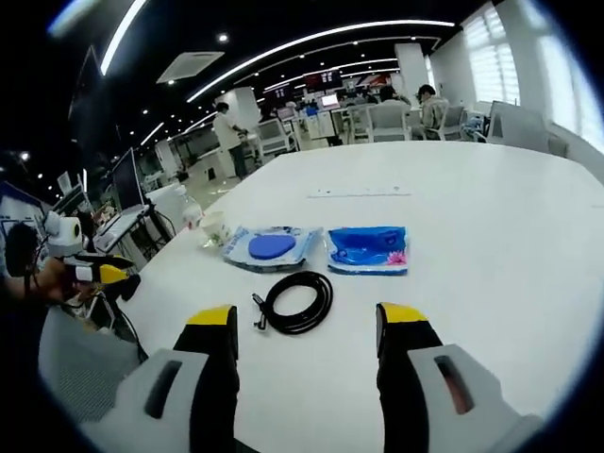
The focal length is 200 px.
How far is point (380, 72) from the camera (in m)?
4.412
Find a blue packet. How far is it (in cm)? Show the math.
Position in the image: (368, 249)
Edges: (367, 226), (367, 274)
Size in the image = 274 - 226 = 48 px
Actual size: about 7.8 cm
Depth = focal length * actual size / size in the image = 200 * 7.8 / 48 = 32.5 cm
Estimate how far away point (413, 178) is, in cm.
52.3
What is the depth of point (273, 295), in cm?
30.0
